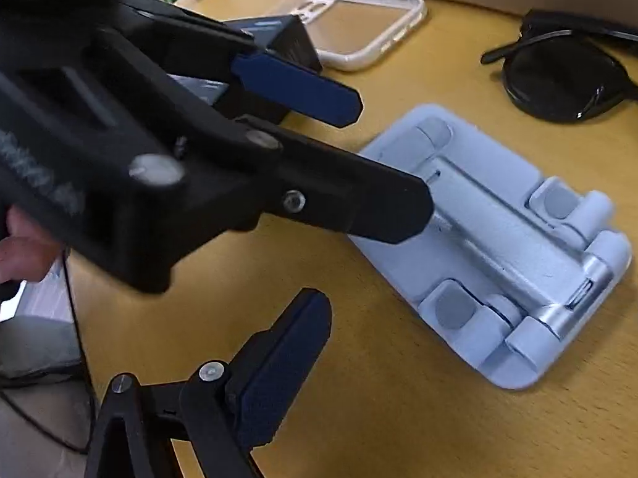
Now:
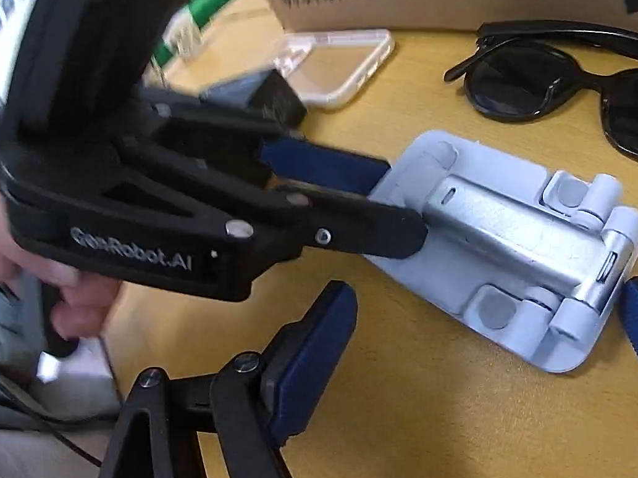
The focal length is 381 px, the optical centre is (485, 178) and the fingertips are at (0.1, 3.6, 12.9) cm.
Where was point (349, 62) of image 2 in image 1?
[374, 24]
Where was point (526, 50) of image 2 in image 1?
[574, 47]
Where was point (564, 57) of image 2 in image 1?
[613, 63]
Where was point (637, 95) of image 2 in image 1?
out of view
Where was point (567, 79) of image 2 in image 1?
[614, 86]
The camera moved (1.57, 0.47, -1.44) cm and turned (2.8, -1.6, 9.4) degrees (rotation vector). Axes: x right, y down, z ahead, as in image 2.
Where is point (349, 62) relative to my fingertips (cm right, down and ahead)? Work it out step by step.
In image 1: (374, 24)
Lens distortion: significant, but it mostly cancels in the depth
Without the rotation = (374, 24) rotated by (-2.8, 1.6, -9.4) degrees = (366, 65)
Disparity in x = 366 − 349 = 17 px
Pixels from centre = 366 − 485 = -119 px
Depth = (focal length × move right − pixels from centre × move ahead) ÷ disparity = (381 × 1.57 − (-119) × (-1.44)) ÷ 17 = (598.17 − 171.36) ÷ 17 = 426.81 ÷ 17 = 25.1 cm
Right of the camera ≈ -9.7 cm
Down from the camera ≈ -8.3 cm
From the fingertips = (right, down, depth) − fingertips = (-9.7, -8.3, 25.1) − (0.1, 3.6, 12.9) = (-9.8, -11.9, 12.2) cm
Would the fingertips close on that exact spot? no
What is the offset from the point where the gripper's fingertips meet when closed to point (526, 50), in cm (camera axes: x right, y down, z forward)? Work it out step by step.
In image 1: (574, 47)
Lens distortion: small
Without the rotation = (574, 47) rotated by (-2.8, 1.6, -9.4) degrees = (563, 53)
Disparity in x = 563 − 526 = 37 px
Pixels from centre = 563 − 485 = 78 px
Depth = (focal length × move right − pixels from centre × move ahead) ÷ disparity = (381 × 1.57 − 78 × (-1.44)) ÷ 37 = (598.17 − (-112.32)) ÷ 37 = 710.49 ÷ 37 = 19.2 cm
Right of the camera ≈ 2.2 cm
Down from the camera ≈ -6.8 cm
From the fingertips = (right, down, depth) − fingertips = (2.2, -6.8, 19.2) − (0.1, 3.6, 12.9) = (2.1, -10.4, 6.3) cm
Would the fingertips close on that exact spot? no
